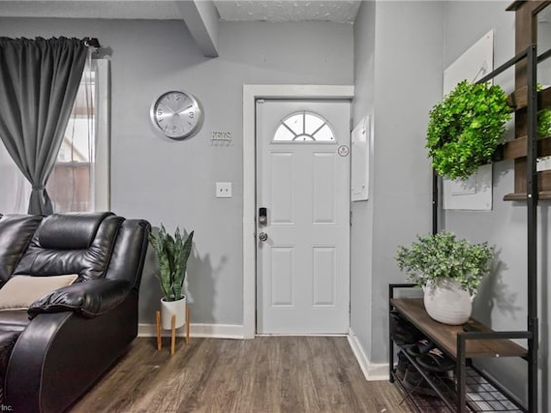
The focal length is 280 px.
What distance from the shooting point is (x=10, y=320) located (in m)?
1.51

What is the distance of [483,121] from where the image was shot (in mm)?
1154

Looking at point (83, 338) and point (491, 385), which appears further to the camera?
point (83, 338)

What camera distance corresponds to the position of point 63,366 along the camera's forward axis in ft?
4.57

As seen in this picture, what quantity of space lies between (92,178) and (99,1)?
138cm

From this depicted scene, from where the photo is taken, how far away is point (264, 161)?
238 cm

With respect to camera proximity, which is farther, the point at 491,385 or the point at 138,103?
the point at 138,103

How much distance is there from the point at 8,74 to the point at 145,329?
94.0 inches

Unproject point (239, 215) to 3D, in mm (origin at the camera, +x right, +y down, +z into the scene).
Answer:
(-299, 74, 2359)

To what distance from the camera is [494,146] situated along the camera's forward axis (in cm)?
118

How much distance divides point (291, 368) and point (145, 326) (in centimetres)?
131

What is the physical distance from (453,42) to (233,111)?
63.7 inches

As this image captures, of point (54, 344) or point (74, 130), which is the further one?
point (74, 130)

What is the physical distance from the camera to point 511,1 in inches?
46.6

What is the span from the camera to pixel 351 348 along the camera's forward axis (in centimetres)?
211

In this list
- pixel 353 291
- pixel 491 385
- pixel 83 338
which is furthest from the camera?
pixel 353 291

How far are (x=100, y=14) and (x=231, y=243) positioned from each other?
2191 mm

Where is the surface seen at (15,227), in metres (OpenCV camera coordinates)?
(-1.82, 0.15, 2.03)

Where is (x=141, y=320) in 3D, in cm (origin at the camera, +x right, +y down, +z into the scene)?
(-113, 97, 240)

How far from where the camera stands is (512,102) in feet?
3.79

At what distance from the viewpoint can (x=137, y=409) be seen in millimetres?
1514

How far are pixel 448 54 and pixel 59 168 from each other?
307cm

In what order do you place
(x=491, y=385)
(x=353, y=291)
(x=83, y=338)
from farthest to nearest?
(x=353, y=291) > (x=83, y=338) > (x=491, y=385)
